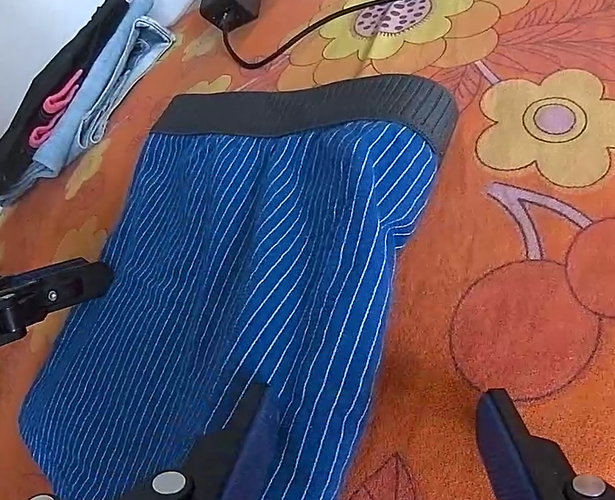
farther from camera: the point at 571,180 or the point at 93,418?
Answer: the point at 93,418
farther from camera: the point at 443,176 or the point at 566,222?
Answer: the point at 443,176
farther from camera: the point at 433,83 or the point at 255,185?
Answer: the point at 255,185
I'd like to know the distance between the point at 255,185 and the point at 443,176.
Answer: 7.8 centimetres
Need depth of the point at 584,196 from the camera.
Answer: 13.8 centimetres
